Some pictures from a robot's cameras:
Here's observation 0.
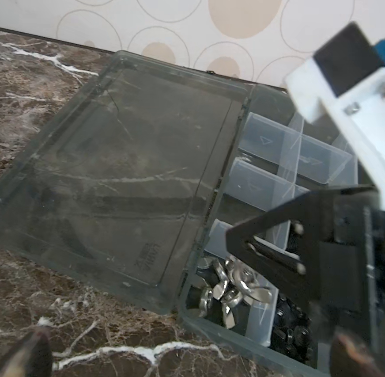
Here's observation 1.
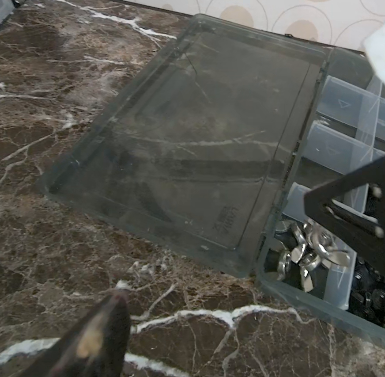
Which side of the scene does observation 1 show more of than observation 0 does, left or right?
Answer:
Left.
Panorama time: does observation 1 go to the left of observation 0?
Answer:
Yes.
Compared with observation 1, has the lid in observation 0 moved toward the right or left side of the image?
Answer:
Left.
